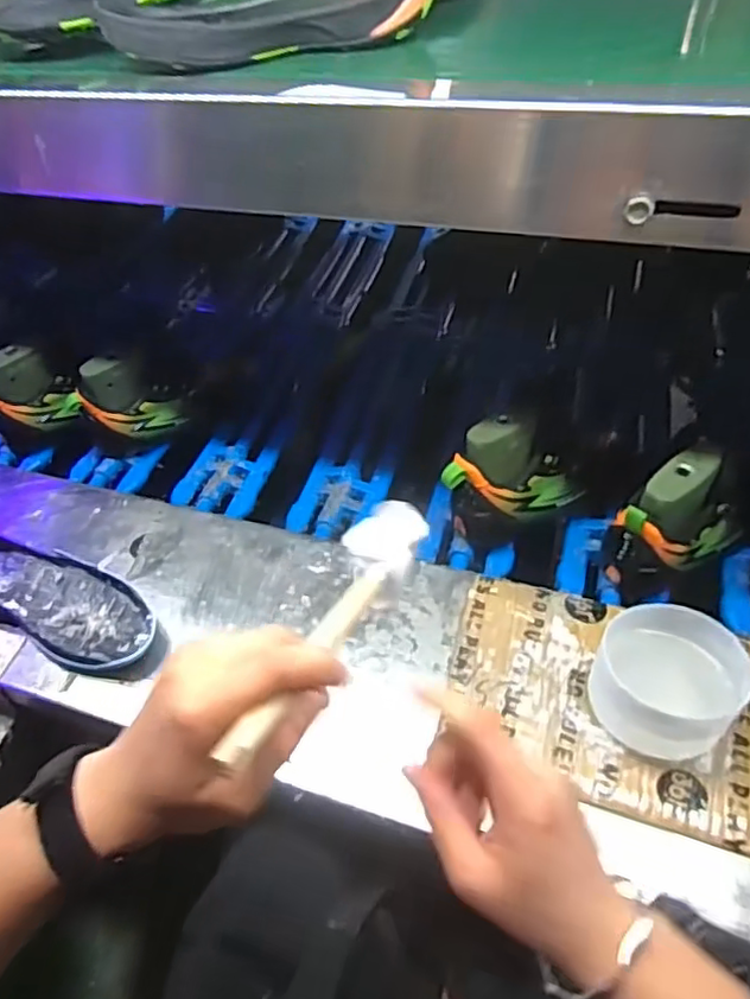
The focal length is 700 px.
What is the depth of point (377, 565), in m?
0.299
